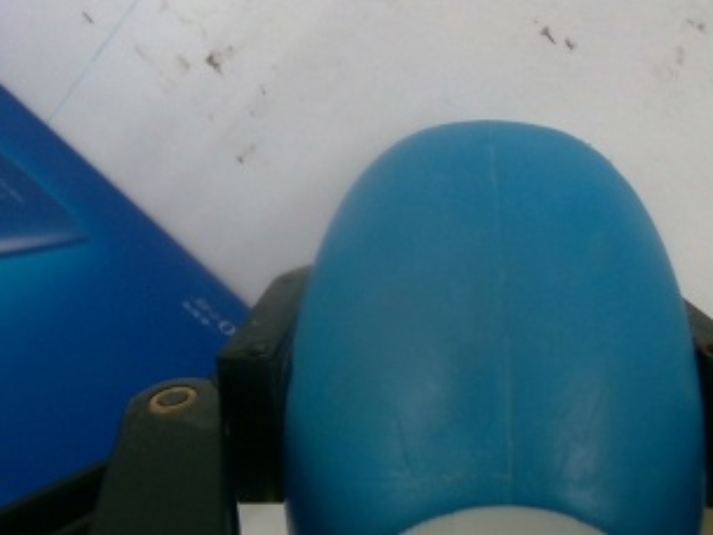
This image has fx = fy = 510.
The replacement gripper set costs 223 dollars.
Input: distance the point at (186,226) and the point at (310,132)
[cm] Answer in JSON.
Output: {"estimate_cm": 7.2}
Input: Report the point-to-point distance between the blue panel @ (22,339) and the point at (216,15). [cm] Answer in JSON.
Output: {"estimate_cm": 14.5}
Input: Report the depth value at the blue panel @ (22,339). [cm] Answer in JSON.
Output: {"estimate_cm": 15.3}
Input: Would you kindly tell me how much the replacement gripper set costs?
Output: The replacement gripper set costs 223 dollars.
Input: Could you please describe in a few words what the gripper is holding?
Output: A smooth, rounded blue object
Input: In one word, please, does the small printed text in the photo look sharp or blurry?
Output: Blurry
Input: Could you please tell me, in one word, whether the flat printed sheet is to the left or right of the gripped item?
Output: Left
Input: Of the two, the point at (594,416) and the point at (216,15), which one is farther back? Answer in JSON.
Output: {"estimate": "point at (216,15)"}
